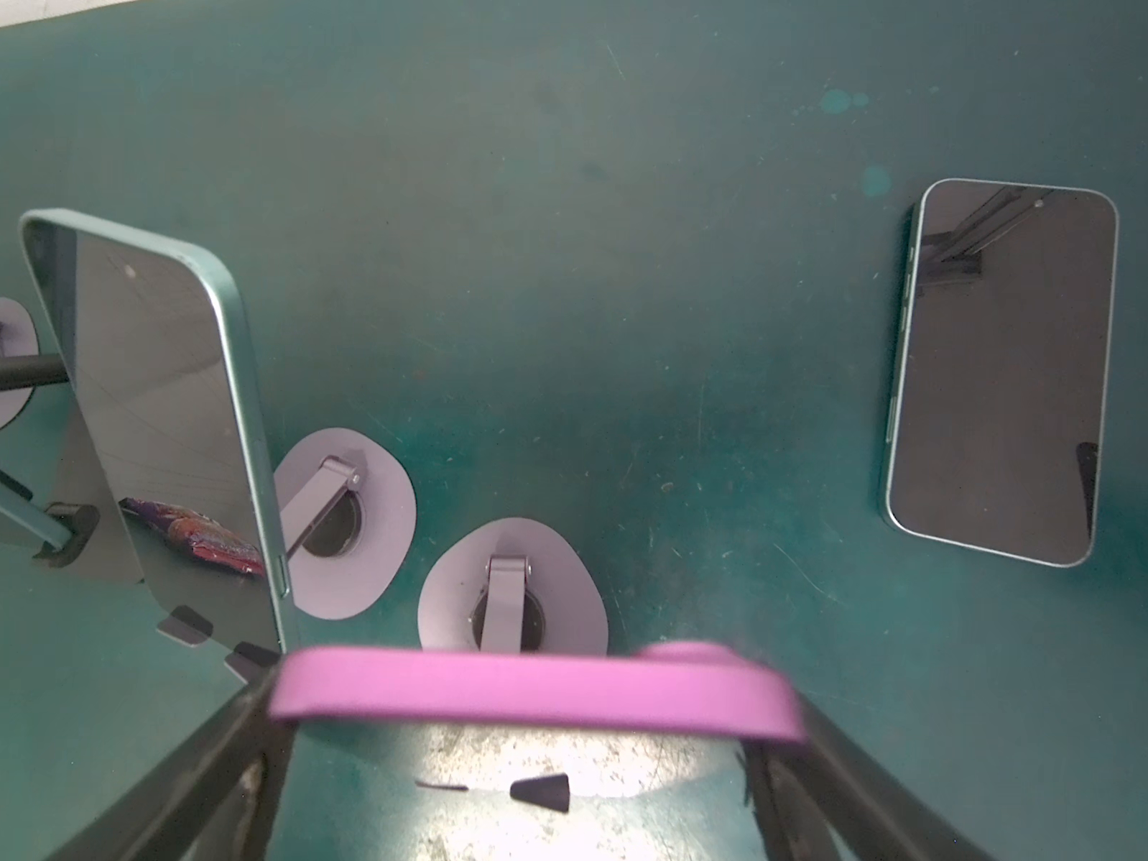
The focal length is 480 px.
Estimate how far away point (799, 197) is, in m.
0.232
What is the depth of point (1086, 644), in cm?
18.4
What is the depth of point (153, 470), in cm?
15.1
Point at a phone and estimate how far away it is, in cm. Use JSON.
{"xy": [997, 402], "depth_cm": 19.8}
